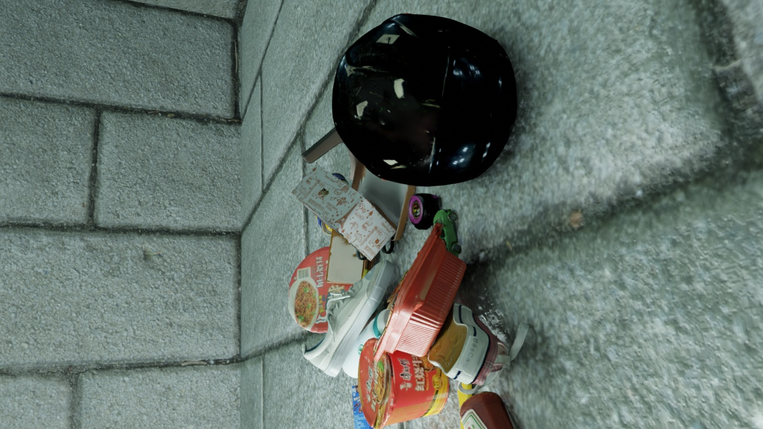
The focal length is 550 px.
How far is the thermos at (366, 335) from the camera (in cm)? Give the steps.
Edges: (385, 308), (347, 375)
True size parallel to the image plane ≈ 14.6 cm
Size in the image = sqrt((385 - 347)^2 + (375 - 308)^2) = 77 px
Distance = focal length * true size / size in the image = 550 * 14.6 / 77 = 104.3 cm
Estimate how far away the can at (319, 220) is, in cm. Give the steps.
Edges: (341, 174), (323, 230)
True size parallel to the image plane ≈ 14.3 cm
Size in the image = sqrt((341 - 323)^2 + (230 - 174)^2) = 59 px
Distance = focal length * true size / size in the image = 550 * 14.3 / 59 = 133.3 cm
